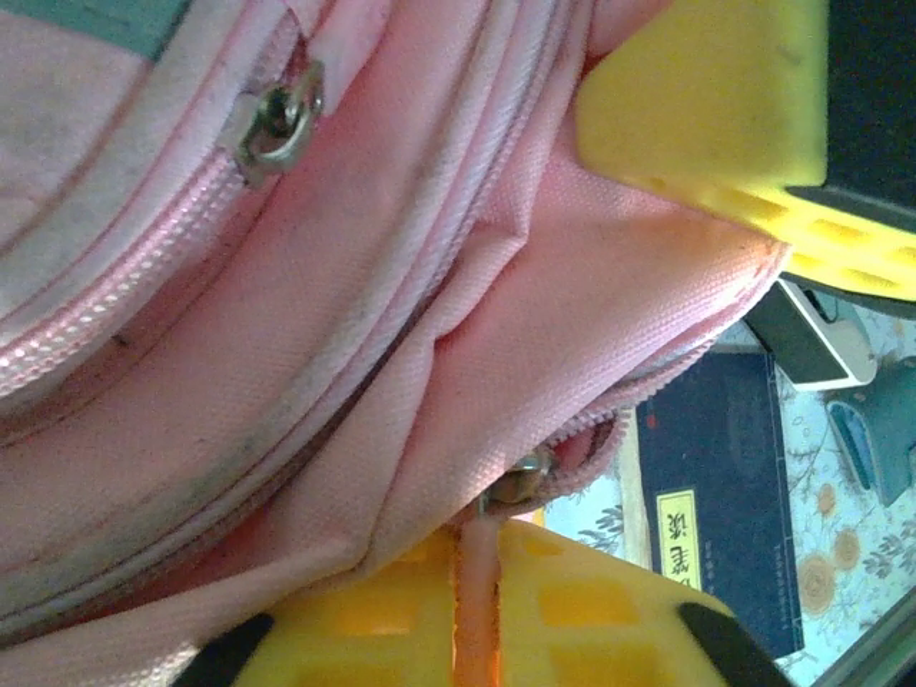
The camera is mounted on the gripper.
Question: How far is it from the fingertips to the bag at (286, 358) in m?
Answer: 0.046 m

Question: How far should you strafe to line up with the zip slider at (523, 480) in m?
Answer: 0.007 m right

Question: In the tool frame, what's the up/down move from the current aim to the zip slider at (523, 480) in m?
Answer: 0.018 m up

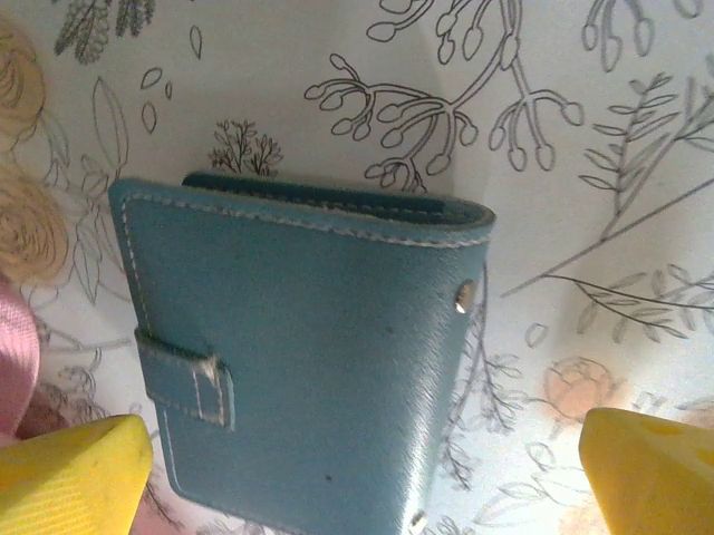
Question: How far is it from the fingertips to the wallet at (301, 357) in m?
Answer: 0.021 m

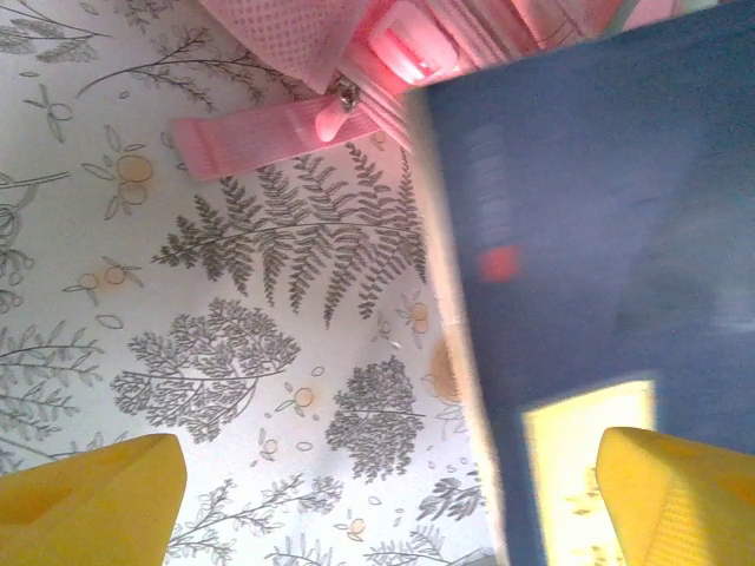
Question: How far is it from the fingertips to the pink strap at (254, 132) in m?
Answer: 0.169 m

